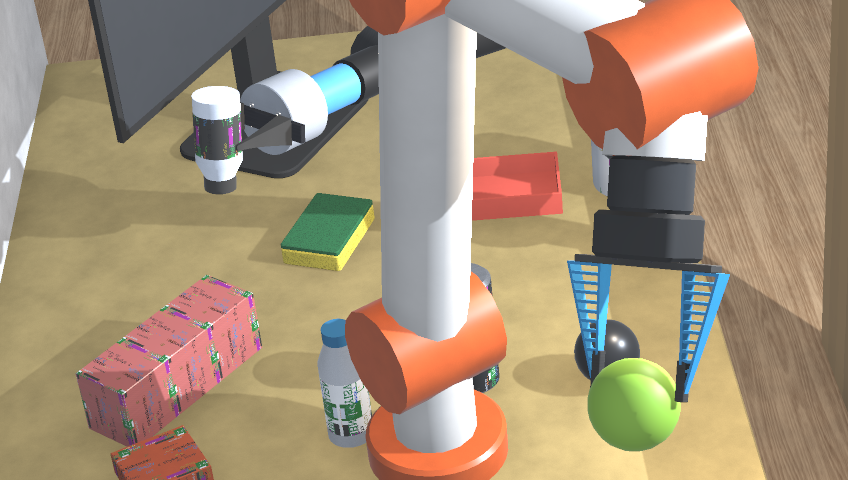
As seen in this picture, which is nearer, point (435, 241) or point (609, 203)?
point (609, 203)

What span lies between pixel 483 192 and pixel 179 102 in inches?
18.79

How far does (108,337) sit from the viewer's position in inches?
84.33

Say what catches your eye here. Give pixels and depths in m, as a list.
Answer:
- bottle [342,389]: 1.910 m
- tray [516,186]: 2.311 m

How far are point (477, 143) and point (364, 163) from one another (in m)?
0.14

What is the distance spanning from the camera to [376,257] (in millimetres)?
2222

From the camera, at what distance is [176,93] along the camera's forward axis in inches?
88.97

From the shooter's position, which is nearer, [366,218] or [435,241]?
[435,241]

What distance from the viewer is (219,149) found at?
5.814 ft

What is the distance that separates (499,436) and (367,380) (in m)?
0.14

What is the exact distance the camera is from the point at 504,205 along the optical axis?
2.25 meters

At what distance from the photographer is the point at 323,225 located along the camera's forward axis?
7.334 feet

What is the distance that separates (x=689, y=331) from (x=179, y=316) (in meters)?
0.69

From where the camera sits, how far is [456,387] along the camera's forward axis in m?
1.85

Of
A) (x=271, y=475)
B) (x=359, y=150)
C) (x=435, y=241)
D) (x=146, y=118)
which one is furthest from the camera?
(x=359, y=150)

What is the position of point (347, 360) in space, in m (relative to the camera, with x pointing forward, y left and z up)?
(1.899, 0.074, -0.117)

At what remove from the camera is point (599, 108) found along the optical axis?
1536 mm

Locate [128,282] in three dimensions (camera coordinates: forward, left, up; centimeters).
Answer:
(222.5, 33.6, -4.8)
